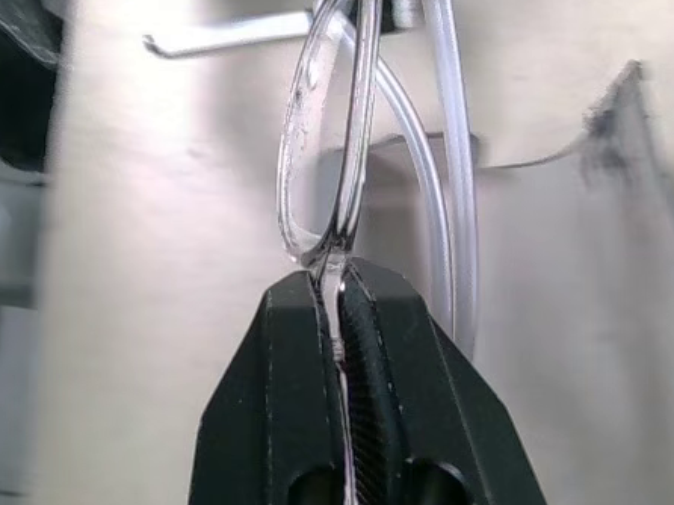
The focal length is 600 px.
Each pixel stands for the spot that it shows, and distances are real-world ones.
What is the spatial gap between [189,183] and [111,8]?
0.11 m

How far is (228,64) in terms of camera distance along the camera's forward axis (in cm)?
24.5

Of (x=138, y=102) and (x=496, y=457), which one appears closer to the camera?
(x=496, y=457)

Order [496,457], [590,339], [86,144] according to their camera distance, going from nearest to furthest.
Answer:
[496,457]
[590,339]
[86,144]

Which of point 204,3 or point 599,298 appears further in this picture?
point 204,3

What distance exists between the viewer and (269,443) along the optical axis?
0.06 meters

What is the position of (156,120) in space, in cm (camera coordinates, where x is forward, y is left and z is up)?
(24.1, 7.5, 5.5)

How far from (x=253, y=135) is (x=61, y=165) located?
0.277 ft

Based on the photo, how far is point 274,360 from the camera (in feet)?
0.23

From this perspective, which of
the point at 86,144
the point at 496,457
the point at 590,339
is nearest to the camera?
the point at 496,457

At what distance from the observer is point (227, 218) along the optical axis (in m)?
0.22

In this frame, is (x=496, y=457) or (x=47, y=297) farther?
(x=47, y=297)

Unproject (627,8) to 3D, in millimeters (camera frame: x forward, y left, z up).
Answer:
(223, -103, 87)

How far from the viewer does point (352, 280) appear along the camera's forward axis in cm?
8.8

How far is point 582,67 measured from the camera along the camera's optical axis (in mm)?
218

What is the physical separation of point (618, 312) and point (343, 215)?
4.53 inches

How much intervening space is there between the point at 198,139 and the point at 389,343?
0.18 meters

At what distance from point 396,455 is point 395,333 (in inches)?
0.62

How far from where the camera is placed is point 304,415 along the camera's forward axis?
6.4 centimetres

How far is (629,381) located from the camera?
17.5 cm

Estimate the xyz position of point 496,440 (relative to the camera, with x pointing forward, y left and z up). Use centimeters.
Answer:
(6.5, -1.7, -2.0)

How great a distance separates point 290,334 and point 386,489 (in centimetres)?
2.1

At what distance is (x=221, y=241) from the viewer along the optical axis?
215mm
